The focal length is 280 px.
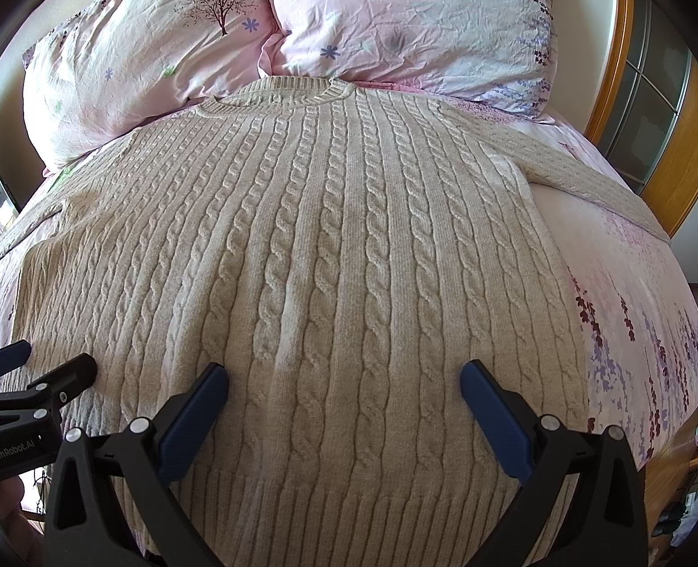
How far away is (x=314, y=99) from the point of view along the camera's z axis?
0.966ft

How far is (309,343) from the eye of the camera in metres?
0.116

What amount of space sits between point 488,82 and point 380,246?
35.9cm

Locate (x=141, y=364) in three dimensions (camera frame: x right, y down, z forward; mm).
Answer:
(-103, 40, 106)

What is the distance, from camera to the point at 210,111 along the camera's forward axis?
28.9cm

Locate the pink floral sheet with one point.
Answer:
[628,310]

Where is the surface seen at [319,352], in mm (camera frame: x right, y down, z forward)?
(-12, 29, 114)

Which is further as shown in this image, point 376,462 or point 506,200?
point 506,200

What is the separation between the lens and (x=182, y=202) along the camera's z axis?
174mm

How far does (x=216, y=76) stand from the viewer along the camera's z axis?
28.3cm

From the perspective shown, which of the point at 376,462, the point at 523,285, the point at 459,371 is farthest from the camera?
the point at 523,285

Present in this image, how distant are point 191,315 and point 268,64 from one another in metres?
0.368

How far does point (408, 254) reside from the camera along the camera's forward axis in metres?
0.146

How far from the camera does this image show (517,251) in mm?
150

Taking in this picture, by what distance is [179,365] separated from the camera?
10.4 centimetres

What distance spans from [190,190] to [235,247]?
92mm

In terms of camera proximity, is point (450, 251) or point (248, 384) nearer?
point (248, 384)
